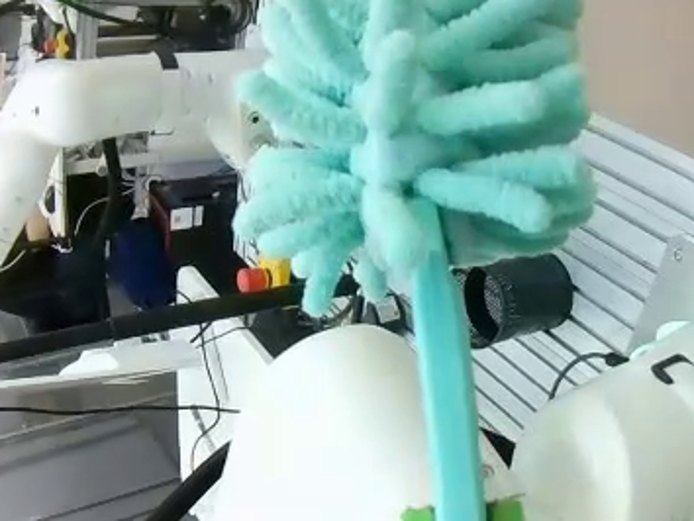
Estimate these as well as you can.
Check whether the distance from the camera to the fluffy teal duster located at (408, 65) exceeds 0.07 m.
yes
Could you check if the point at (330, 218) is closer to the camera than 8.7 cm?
no
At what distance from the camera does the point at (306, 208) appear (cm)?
13.0 cm
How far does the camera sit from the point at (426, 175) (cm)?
12.1 cm
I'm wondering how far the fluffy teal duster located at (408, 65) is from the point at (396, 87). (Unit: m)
0.004 m
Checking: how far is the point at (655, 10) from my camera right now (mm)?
406 mm
